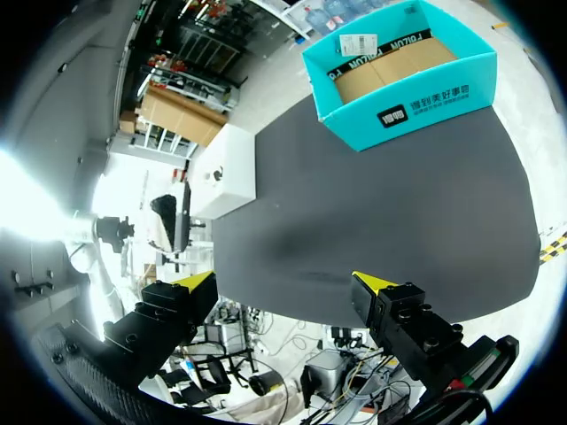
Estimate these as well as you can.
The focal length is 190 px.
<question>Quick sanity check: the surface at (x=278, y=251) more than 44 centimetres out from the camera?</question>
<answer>Yes.</answer>
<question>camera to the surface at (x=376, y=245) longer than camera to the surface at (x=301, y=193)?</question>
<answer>No.</answer>
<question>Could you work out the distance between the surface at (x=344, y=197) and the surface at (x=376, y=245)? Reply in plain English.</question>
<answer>The surface at (x=344, y=197) and the surface at (x=376, y=245) are 13.7 centimetres apart.</answer>
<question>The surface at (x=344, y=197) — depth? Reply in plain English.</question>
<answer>The depth of the surface at (x=344, y=197) is 43.2 centimetres.</answer>
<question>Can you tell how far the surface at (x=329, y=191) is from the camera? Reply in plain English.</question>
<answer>From the viewpoint of this photo, the surface at (x=329, y=191) is 46.5 centimetres away.</answer>
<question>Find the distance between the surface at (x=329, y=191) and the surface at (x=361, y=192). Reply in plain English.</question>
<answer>Taking depth into account, the surface at (x=329, y=191) and the surface at (x=361, y=192) are 8.8 centimetres apart.</answer>
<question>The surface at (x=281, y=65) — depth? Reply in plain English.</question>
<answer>From where the picture was taken, the surface at (x=281, y=65) is about 227.4 centimetres away.</answer>
